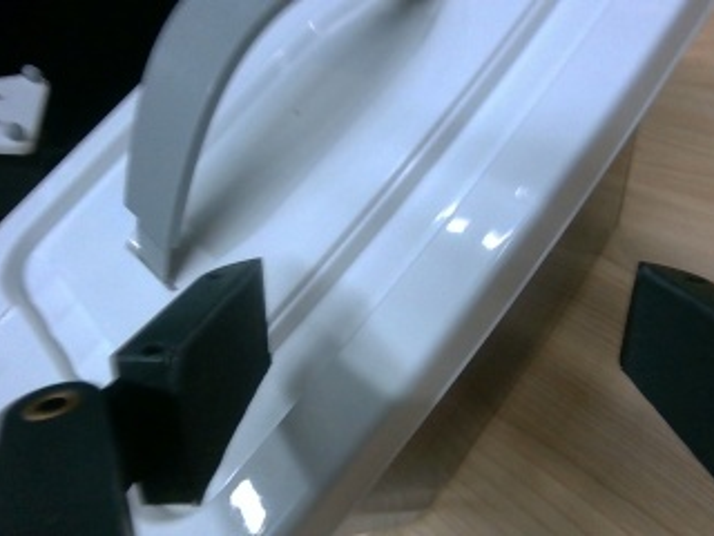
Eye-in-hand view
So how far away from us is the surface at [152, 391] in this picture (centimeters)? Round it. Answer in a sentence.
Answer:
The surface at [152, 391] lies at roughly 7 cm from the camera.
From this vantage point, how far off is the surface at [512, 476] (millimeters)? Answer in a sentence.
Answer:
Along the camera's viewing axis, the surface at [512, 476] is 193 mm out.
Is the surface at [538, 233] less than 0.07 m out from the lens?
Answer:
No.
